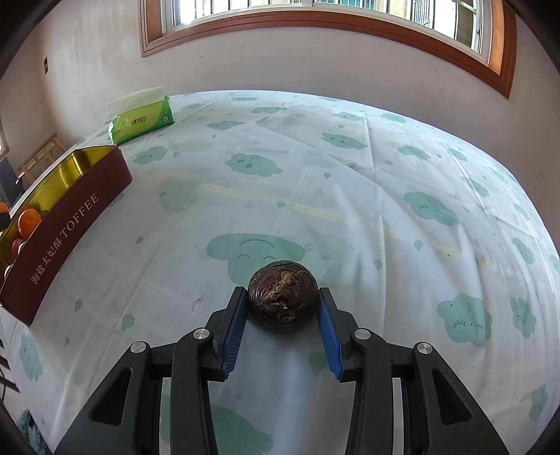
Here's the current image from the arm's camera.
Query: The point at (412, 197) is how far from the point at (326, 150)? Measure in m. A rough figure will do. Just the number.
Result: 0.12
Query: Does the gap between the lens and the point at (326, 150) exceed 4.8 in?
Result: Yes
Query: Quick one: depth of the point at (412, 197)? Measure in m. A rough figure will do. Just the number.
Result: 0.19
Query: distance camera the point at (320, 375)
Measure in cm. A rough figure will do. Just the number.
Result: 10
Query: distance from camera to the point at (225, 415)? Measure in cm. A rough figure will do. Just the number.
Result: 8
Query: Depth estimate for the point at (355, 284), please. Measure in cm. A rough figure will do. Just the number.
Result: 13
